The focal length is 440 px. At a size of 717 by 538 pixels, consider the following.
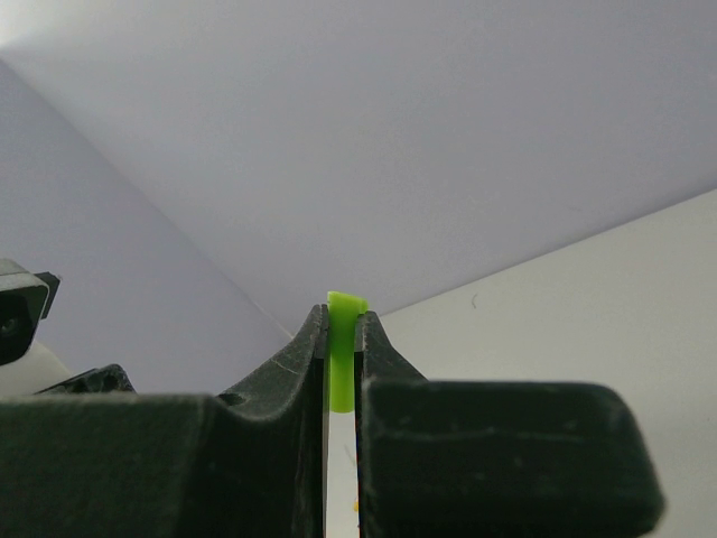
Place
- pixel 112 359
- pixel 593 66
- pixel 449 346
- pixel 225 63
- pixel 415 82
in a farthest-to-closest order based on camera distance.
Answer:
pixel 112 359, pixel 225 63, pixel 449 346, pixel 415 82, pixel 593 66

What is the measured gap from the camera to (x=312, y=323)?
12.6cm

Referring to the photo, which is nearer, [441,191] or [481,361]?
[481,361]

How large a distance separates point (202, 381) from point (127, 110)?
0.537 meters

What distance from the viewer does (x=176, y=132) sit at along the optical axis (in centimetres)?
78.0

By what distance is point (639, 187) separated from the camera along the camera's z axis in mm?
512

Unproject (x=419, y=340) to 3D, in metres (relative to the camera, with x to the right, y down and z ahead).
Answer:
(0.080, 0.113, 0.672)

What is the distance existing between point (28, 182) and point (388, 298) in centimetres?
69.8

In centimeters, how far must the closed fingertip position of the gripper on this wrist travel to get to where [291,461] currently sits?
9.1

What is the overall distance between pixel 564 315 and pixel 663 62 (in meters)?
0.272

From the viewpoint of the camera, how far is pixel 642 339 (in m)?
0.385

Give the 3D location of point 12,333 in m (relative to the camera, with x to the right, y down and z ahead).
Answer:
(-0.150, 0.029, 0.184)

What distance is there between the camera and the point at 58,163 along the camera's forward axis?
0.847m

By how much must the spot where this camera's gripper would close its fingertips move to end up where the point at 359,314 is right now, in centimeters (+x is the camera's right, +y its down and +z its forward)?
(0.0, -0.1, -0.3)

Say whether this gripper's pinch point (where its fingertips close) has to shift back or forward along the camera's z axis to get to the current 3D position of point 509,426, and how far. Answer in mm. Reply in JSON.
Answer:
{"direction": "back", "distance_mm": 116}

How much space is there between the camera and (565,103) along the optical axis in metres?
0.490

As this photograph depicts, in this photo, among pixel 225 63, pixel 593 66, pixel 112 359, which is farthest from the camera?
pixel 112 359

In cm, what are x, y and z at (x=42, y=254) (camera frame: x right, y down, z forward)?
(-58.4, -1.9, 78.3)

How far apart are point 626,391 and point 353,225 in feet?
1.581

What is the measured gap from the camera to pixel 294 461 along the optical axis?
0.062m

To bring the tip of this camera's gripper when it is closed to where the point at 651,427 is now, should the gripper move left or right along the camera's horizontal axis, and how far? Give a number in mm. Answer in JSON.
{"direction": "right", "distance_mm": 25}

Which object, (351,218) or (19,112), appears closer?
(351,218)

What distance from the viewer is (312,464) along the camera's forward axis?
3.33 inches

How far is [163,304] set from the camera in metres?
0.893

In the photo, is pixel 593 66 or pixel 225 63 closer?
pixel 593 66

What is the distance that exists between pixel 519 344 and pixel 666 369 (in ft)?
0.541

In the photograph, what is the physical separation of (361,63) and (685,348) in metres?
0.467
